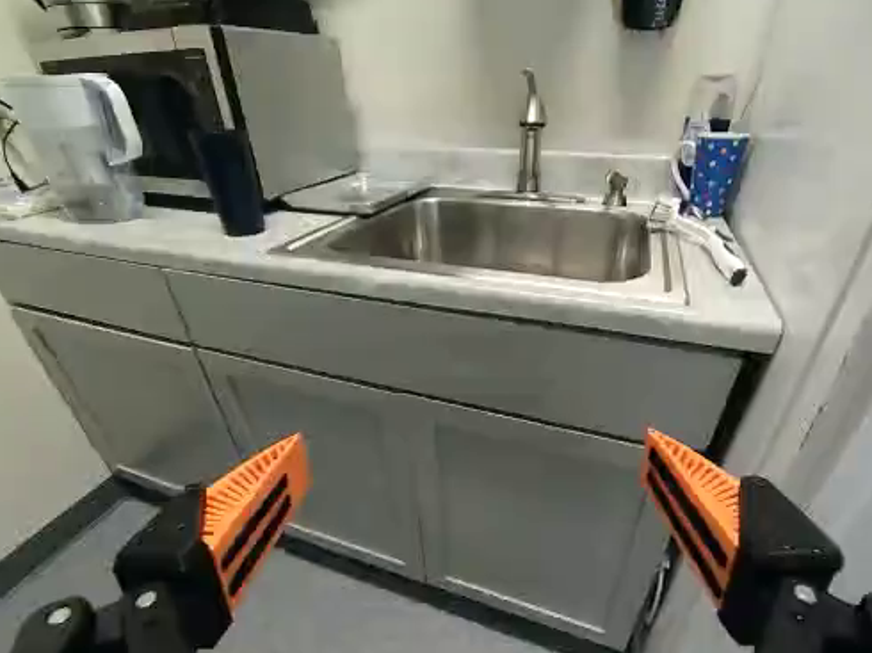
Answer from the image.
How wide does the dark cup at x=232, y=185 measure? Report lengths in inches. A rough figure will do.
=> I'd say 3 inches.
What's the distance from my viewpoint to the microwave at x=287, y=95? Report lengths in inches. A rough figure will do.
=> I'd say 34 inches.
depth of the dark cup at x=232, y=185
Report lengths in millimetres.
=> 698 millimetres, roughly.
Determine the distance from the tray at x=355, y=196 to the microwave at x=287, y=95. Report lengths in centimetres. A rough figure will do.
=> I'd say 23 centimetres.
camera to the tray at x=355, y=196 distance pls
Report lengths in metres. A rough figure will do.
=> Its depth is about 0.93 metres.
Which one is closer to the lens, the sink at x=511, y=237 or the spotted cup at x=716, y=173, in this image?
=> The spotted cup, it seems.
